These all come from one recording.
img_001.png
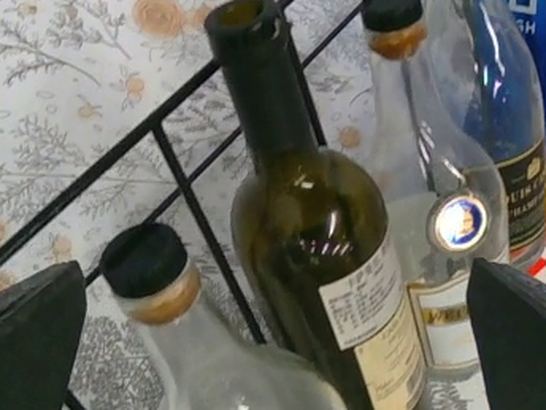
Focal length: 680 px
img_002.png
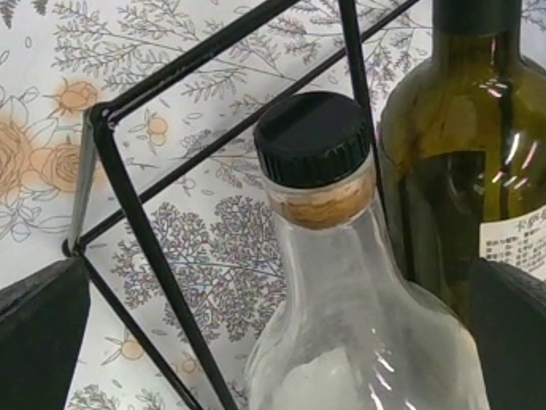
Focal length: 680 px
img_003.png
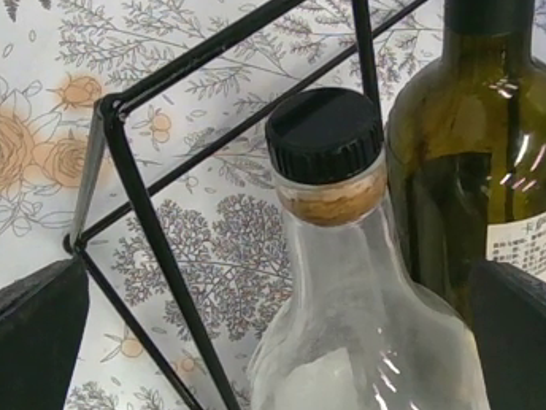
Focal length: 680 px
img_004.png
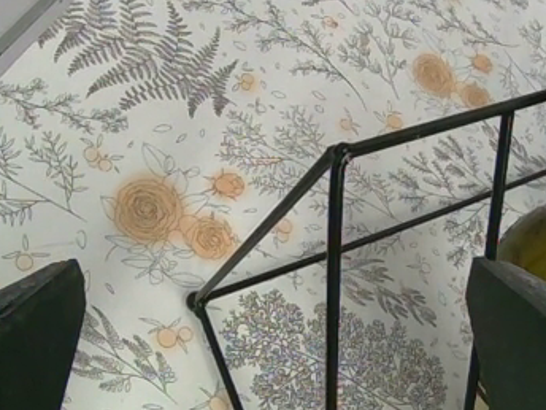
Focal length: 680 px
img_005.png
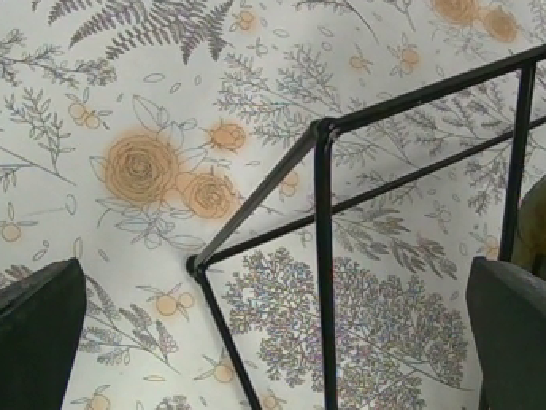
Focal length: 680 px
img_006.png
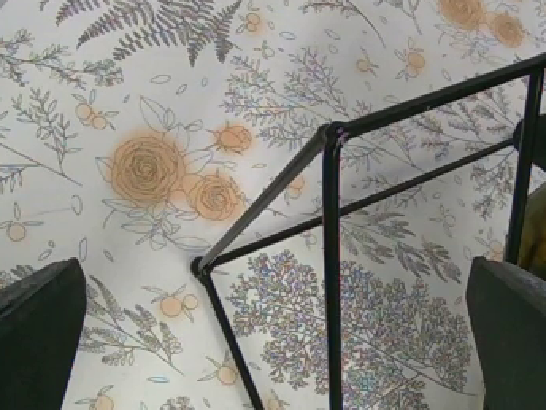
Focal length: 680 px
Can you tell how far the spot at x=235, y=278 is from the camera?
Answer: Looks like 38.8 cm.
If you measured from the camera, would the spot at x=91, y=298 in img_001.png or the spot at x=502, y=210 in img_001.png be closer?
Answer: the spot at x=502, y=210 in img_001.png
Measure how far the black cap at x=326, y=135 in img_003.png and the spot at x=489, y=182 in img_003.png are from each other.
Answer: They're about 9.5 cm apart.
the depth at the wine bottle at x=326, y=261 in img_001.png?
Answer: Approximately 29.7 cm.
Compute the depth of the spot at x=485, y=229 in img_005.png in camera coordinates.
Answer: Around 44.8 cm.
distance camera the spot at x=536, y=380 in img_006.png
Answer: About 11.0 cm from the camera.
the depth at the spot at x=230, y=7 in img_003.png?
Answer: It's roughly 40.7 cm from the lens.
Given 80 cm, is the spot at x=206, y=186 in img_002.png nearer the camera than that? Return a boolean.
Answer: true
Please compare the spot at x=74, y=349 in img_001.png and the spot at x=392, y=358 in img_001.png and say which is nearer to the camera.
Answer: That's the spot at x=74, y=349 in img_001.png.
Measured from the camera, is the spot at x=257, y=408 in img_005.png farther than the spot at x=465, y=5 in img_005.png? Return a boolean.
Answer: false
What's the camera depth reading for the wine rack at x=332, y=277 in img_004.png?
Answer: It's about 24.3 cm away.
